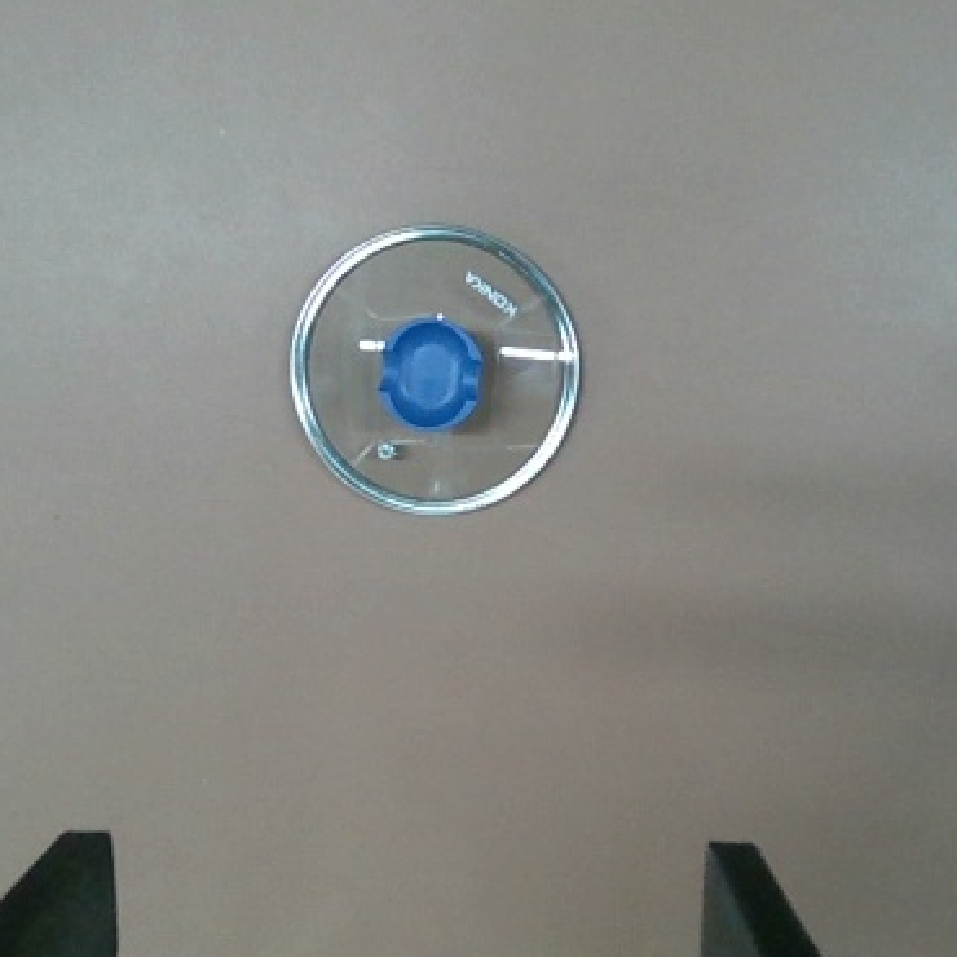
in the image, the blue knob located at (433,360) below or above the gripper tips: above
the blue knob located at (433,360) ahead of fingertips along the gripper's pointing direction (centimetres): 38.6
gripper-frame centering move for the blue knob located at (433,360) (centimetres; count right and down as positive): -1.2, -11.5
